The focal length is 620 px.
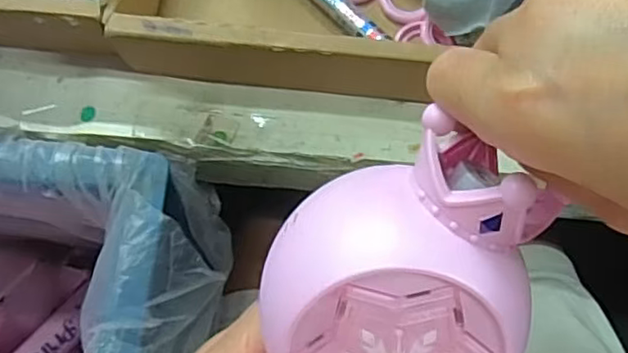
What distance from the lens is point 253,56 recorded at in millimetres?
331

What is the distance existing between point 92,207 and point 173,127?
6.4cm

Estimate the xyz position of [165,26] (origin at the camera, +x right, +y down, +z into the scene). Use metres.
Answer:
(-0.078, -0.081, 0.332)

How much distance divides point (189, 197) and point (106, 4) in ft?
0.396

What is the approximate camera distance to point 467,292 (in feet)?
0.587

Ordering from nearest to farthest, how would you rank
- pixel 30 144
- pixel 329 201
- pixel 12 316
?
pixel 329 201 < pixel 30 144 < pixel 12 316

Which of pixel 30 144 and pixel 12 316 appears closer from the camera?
pixel 30 144

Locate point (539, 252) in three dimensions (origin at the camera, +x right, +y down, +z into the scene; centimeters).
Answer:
(18.2, 6.0, 48.8)

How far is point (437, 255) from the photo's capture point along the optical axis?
0.179 m

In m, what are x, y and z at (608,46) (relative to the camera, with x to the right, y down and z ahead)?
(0.064, -0.028, 0.126)

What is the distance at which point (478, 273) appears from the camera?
179 mm

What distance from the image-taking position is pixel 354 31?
14.33 inches

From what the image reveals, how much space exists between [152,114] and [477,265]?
25.5 cm

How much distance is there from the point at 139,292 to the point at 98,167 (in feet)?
0.234

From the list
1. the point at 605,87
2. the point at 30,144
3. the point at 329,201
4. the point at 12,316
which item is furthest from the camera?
the point at 12,316

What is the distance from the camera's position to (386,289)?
0.181 m

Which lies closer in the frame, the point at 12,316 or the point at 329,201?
the point at 329,201

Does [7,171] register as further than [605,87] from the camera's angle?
Yes

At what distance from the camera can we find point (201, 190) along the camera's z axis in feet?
1.251

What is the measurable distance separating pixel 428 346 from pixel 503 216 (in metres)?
0.042

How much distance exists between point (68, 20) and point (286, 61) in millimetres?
121

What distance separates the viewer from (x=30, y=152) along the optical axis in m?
0.349

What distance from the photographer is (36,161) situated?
35.0cm
